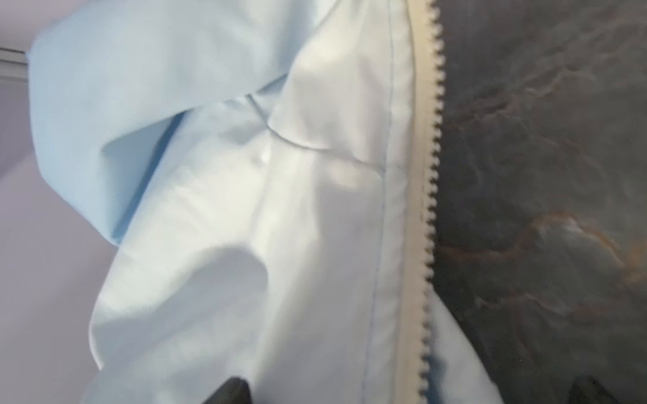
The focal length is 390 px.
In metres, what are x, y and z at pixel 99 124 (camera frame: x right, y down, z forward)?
(-0.083, -0.029, 0.172)

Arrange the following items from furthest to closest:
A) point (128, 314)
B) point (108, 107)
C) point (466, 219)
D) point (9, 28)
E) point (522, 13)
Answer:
point (9, 28)
point (128, 314)
point (108, 107)
point (466, 219)
point (522, 13)

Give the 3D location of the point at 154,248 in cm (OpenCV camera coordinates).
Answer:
(-7.1, 1.8, 19.4)

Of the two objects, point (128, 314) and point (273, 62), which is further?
point (128, 314)

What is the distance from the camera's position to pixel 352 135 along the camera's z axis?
0.368ft

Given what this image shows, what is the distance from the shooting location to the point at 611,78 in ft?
0.269

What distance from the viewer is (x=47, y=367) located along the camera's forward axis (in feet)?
2.127

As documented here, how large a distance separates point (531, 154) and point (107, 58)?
144 millimetres

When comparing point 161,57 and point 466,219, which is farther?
point 161,57

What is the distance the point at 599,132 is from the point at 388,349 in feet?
0.236

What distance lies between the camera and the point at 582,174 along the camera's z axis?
0.089m

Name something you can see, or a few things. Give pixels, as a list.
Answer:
- loose zipper teeth [425, 143]

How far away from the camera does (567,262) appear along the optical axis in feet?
0.307

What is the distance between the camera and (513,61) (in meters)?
0.106

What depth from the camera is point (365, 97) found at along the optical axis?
0.109 meters

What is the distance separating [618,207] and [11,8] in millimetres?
521

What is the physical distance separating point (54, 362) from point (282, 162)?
656 millimetres

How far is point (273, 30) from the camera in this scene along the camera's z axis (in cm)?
12.7
